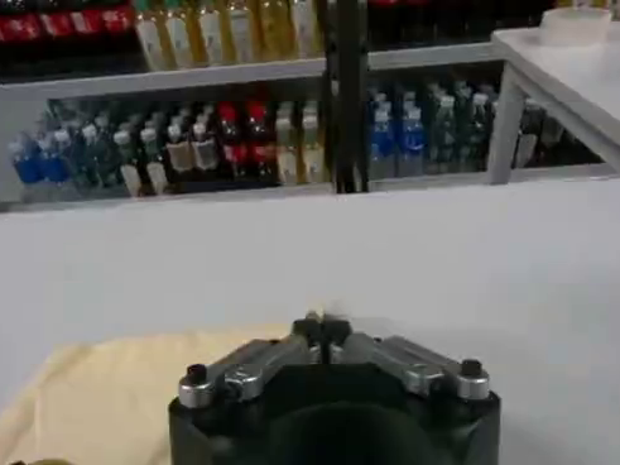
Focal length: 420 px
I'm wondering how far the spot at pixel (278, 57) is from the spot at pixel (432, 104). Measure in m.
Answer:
0.406 m.
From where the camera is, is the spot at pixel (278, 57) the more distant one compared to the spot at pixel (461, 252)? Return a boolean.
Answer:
True
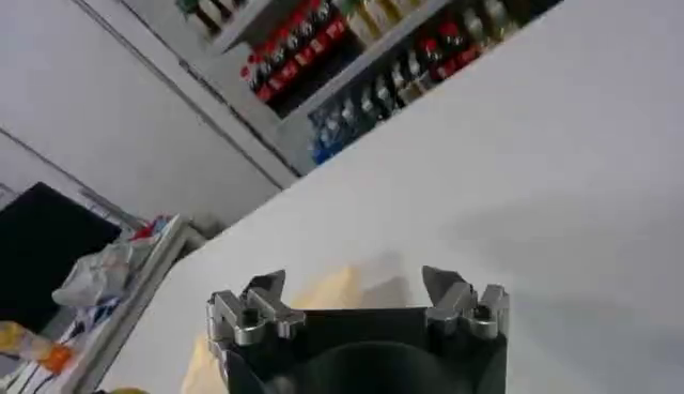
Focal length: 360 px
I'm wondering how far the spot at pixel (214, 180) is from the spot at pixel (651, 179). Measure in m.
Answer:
2.479 m.
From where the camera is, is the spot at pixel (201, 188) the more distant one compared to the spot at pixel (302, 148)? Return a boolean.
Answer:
True
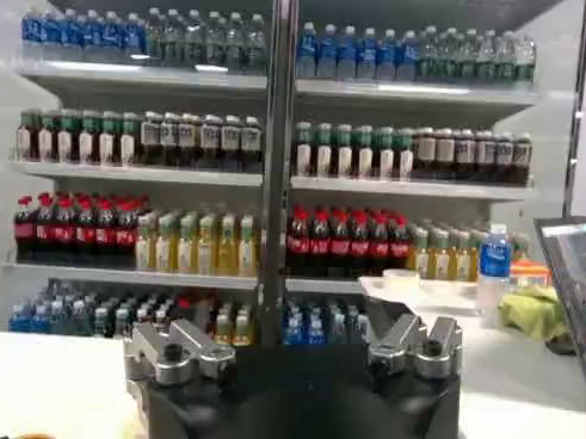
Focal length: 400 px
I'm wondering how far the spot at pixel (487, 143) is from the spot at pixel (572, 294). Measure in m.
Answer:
0.986 m.
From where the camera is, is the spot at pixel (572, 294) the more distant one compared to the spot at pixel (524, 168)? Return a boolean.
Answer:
False
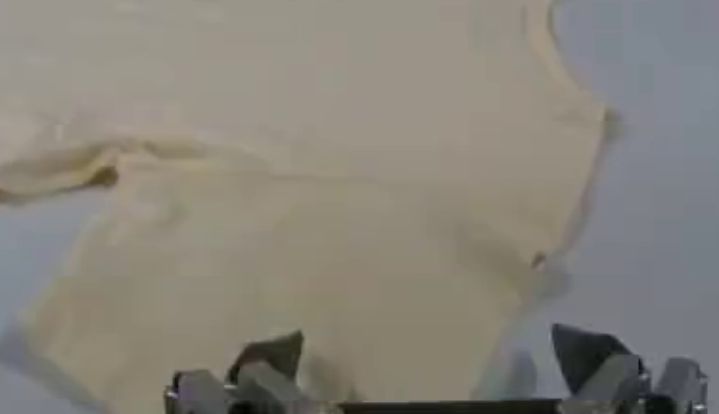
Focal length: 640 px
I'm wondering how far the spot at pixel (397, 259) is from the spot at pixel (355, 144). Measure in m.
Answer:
0.089 m.
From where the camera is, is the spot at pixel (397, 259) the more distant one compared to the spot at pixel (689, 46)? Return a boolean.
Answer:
False
